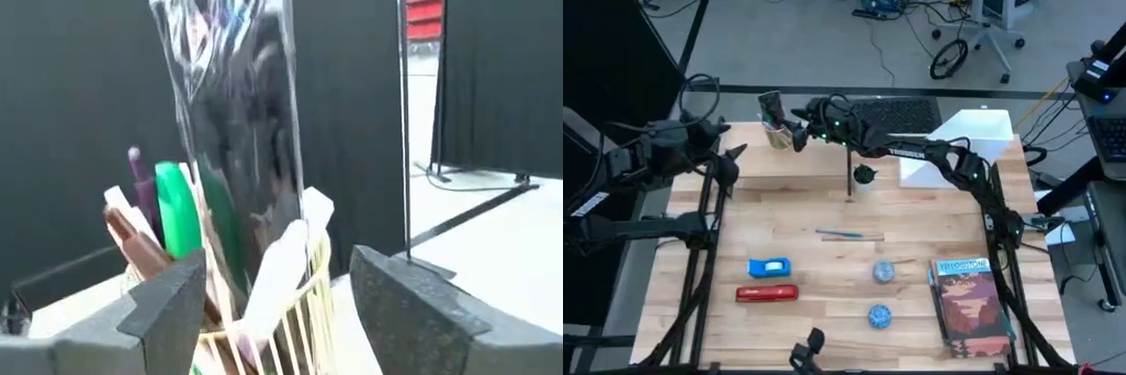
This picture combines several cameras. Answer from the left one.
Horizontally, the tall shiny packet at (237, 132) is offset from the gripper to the left.
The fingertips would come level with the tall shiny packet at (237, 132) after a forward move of 0.7 in.
